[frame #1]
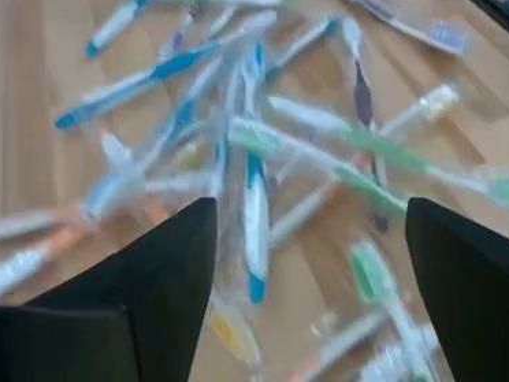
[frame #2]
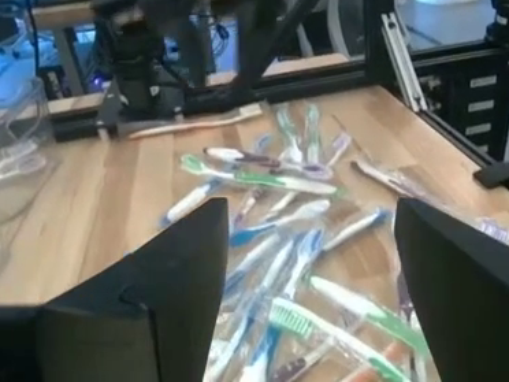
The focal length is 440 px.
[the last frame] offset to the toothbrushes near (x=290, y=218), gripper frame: 0.1 cm left; 14.2 cm down; 24.6 cm forward
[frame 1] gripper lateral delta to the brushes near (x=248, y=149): 2.9 cm left
